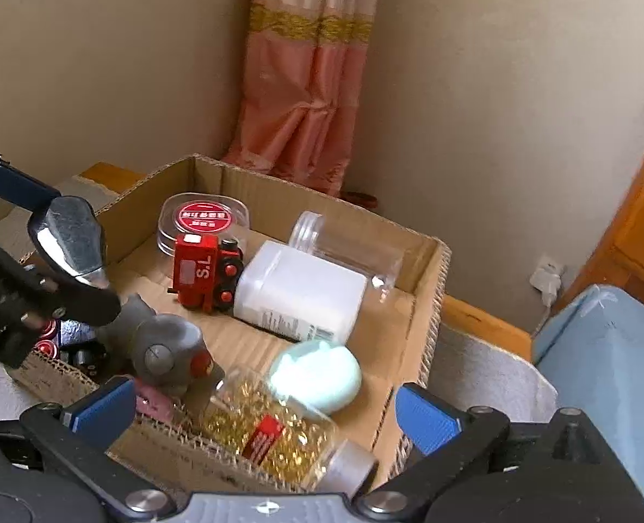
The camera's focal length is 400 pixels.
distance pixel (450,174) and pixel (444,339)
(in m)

0.778 metres

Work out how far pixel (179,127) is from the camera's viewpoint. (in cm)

70.2 centimetres

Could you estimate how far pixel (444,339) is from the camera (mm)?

353 millimetres

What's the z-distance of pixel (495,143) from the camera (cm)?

94.8 centimetres

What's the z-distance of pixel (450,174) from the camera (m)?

1.032 metres

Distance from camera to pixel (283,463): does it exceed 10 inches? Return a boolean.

false

